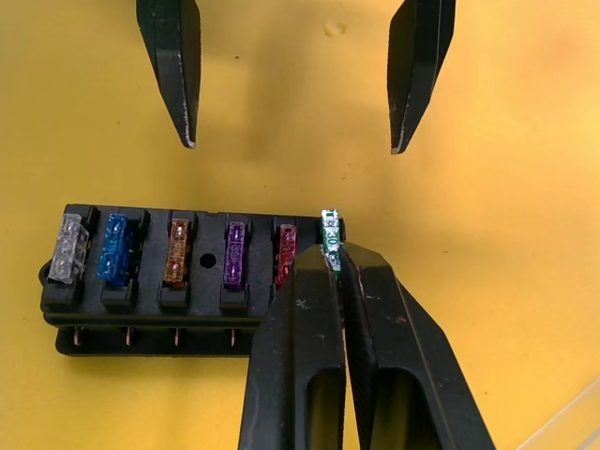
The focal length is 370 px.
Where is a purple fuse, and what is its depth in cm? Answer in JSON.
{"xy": [234, 257], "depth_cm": 11.5}
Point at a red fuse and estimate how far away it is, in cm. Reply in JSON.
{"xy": [175, 272], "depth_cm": 10.9}
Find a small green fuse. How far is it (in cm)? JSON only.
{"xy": [330, 220], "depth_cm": 12.0}
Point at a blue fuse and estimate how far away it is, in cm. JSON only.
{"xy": [113, 264], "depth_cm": 10.5}
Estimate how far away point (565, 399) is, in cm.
13.2
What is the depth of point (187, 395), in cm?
11.9
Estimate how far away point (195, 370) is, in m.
0.122
